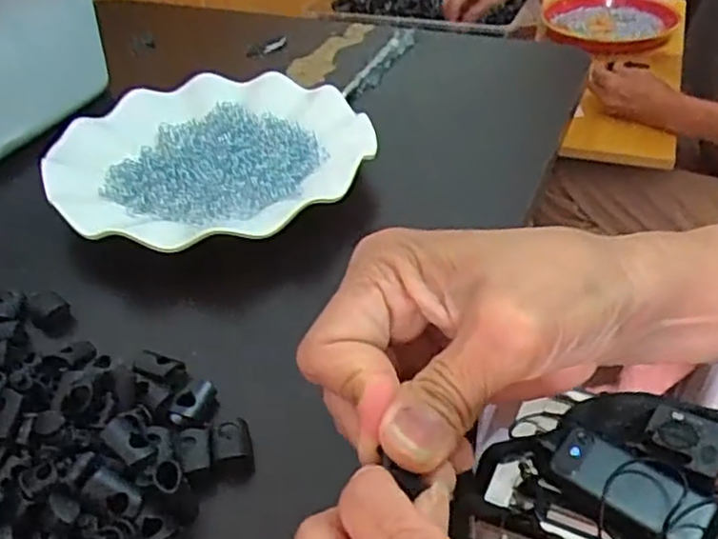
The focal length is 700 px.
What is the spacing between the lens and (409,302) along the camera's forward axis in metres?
0.221

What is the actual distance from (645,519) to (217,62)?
0.576 m

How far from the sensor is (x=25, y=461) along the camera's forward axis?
0.835 ft

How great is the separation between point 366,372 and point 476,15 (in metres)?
0.839

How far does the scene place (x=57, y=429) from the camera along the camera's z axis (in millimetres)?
260

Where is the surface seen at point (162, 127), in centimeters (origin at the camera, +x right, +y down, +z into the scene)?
(-12.7, -9.2, 45.1)

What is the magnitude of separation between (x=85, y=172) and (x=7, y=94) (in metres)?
0.211

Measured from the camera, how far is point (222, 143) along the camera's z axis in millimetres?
432

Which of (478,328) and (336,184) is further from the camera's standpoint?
(336,184)

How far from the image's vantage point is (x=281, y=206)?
37.9 centimetres

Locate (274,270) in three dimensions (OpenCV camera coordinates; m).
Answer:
(-0.044, 0.001, 0.368)

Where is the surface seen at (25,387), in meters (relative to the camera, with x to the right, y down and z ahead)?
(-0.135, 0.048, 0.283)

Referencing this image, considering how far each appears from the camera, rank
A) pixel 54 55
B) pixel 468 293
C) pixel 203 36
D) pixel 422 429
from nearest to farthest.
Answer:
1. pixel 422 429
2. pixel 468 293
3. pixel 54 55
4. pixel 203 36

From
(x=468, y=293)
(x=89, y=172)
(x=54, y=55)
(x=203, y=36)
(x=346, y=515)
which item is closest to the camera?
(x=346, y=515)

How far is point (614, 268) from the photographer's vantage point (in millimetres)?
226

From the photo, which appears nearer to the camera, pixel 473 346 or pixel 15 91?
pixel 473 346

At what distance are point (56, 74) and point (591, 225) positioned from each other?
0.714 metres

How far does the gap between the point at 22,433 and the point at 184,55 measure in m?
0.399

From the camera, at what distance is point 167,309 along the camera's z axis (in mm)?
368

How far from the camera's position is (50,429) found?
261 millimetres

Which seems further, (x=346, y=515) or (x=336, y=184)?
(x=336, y=184)

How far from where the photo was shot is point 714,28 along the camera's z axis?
1.306 metres

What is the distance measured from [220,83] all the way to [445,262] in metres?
0.305
